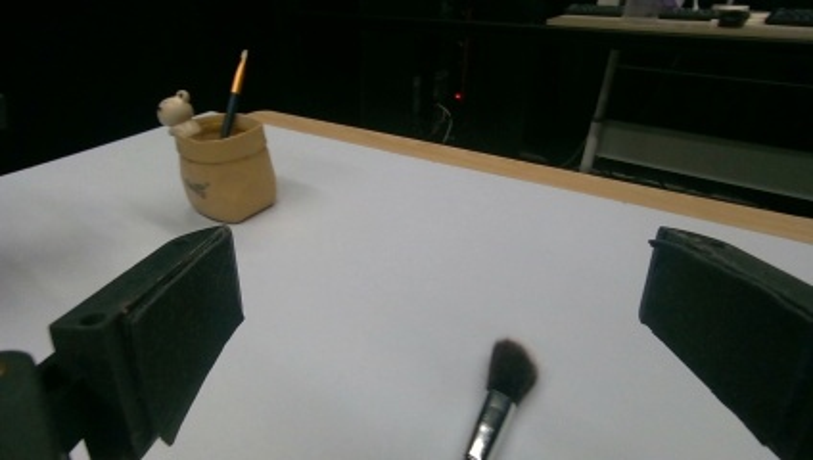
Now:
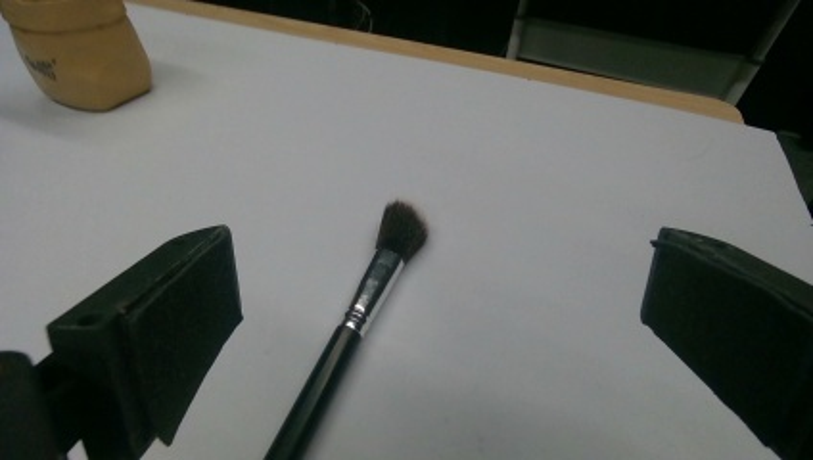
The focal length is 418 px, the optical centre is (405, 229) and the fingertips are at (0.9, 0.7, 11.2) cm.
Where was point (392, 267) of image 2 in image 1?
[504, 411]
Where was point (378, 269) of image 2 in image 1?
[491, 413]
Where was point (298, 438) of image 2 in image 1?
out of view
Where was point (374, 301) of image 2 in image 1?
[490, 447]
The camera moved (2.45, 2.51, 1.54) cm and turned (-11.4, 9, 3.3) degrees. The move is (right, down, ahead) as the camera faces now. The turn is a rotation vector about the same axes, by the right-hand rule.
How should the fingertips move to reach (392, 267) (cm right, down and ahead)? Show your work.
In image 1: (504, 411)
Lens distortion: small
Corrected for the turn = (504, 411) rotated by (11.4, -9, -3.3) degrees = (440, 312)
Shift in x = 440 − 392 = 48 px
Pixels from centre = 440 − 405 = 35 px
Depth = (focal length × move right − pixels from centre × move ahead) ÷ shift = (418 × 2.45 − 35 × 1.54) ÷ 48 = (1024.1 − 53.9) ÷ 48 = 970.2 ÷ 48 = 20.2 cm
Right of the camera = (x − centre x) × depth ÷ focal length = (392 − 405) × 20.2 ÷ 418 = -0.6 cm
Down from the camera = (y − centre y) × depth ÷ focal length = (267 − 229) × 20.2 ÷ 418 = 1.8 cm
Offset = (right, down, depth) − fingertips = (-0.6, 1.8, 20.2) − (0.9, 0.7, 11.2) = (-1.5, 1.1, 9.0) cm
Between the fingers? no
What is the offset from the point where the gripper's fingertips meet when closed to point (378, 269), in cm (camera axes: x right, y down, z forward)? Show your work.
In image 1: (491, 413)
Lens distortion: small
Corrected for the turn = (491, 413) rotated by (11.4, -9, -3.3) degrees = (428, 315)
Shift in x = 428 − 378 = 50 px
Pixels from centre = 428 − 405 = 23 px
Depth = (focal length × move right − pixels from centre × move ahead) ÷ shift = (418 × 2.45 − 23 × 1.54) ÷ 50 = (1024.1 − 35.42) ÷ 50 = 988.68 ÷ 50 = 19.8 cm
Right of the camera = (x − centre x) × depth ÷ focal length = (378 − 405) × 19.8 ÷ 418 = -1.3 cm
Down from the camera = (y − centre y) × depth ÷ focal length = (269 − 229) × 19.8 ÷ 418 = 1.9 cm
Offset = (right, down, depth) − fingertips = (-1.3, 1.9, 19.8) − (0.9, 0.7, 11.2) = (-2.2, 1.2, 8.6) cm
Between the fingers? no
